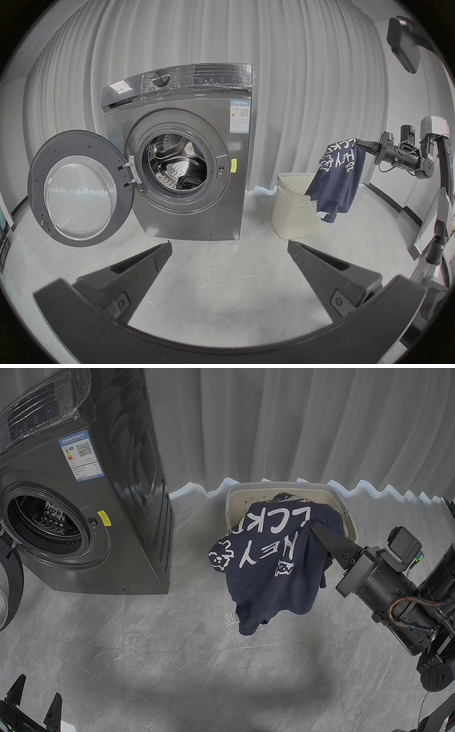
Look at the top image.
Along the viewing direction, how far away is the dark garment seen at (190, 181)? Measure in centimetres. Roughly is fine. About 63 cm
checking depth order, the basket seen at (294, 207) or the point at (232, 89) nearer the camera? The point at (232, 89)
Of the two, the point at (314, 222) and the point at (262, 150), which is closest to the camera? The point at (314, 222)
Can you estimate how far the point at (232, 89) is from the point at (259, 242)? Measure in centimetres. Roughly is fine. About 77 cm
As seen in the photo, which lies farther from the camera: the point at (277, 218) or the point at (177, 258)? The point at (277, 218)
Distance between the basket seen at (294, 207) and the dark garment seen at (190, 181) please
Measure in centimetres. Roughly is fine. About 55 cm
